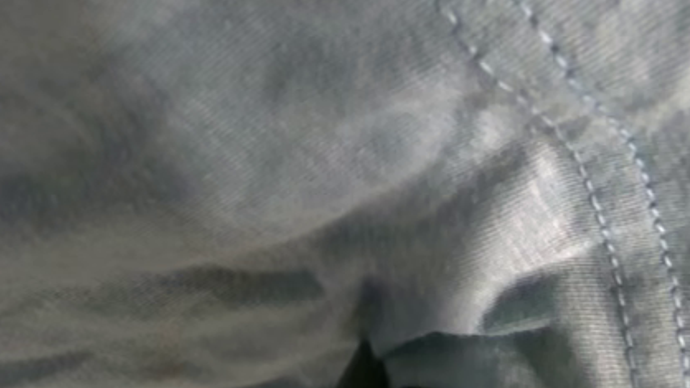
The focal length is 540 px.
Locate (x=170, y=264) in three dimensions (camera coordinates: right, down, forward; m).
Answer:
(-0.027, 0.011, 0.088)

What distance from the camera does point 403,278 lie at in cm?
8.0

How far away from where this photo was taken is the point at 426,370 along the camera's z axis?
0.09 metres

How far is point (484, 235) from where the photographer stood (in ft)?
0.23

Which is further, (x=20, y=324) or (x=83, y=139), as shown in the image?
(x=20, y=324)

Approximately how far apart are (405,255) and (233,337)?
37mm

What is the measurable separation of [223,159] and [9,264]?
0.156ft

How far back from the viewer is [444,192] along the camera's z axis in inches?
2.79

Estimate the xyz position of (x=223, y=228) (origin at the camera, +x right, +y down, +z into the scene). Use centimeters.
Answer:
(-1.7, 0.5, 7.8)

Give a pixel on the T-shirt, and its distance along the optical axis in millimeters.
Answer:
(197, 126), 70 millimeters

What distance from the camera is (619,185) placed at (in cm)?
6.3

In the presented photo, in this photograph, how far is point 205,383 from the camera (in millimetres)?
107

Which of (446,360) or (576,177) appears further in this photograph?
(446,360)

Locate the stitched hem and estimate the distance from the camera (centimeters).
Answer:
(591, 160), 6.3 centimeters

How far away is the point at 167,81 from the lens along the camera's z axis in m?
0.07

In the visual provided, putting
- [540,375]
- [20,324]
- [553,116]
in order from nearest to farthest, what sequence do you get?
[553,116]
[540,375]
[20,324]

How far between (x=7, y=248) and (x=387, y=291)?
2.39 inches

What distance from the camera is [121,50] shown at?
2.62 inches
